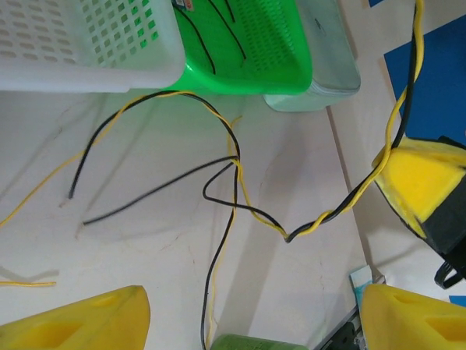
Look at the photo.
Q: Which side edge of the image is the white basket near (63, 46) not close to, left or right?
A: right
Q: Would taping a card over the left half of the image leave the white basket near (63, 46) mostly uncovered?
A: no
